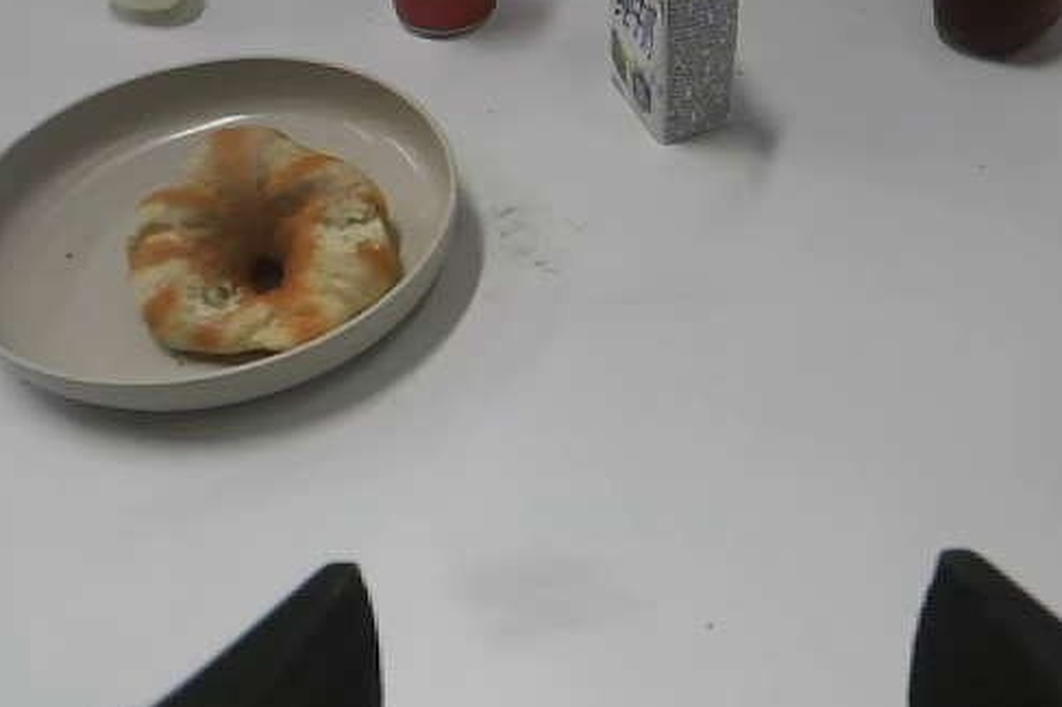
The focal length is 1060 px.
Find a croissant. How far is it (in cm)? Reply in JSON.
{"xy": [262, 236], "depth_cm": 45.1}
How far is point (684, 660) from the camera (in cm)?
34.5
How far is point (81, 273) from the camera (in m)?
0.459
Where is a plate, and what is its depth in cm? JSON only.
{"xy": [48, 181], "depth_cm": 47.9}
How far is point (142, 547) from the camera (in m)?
0.383
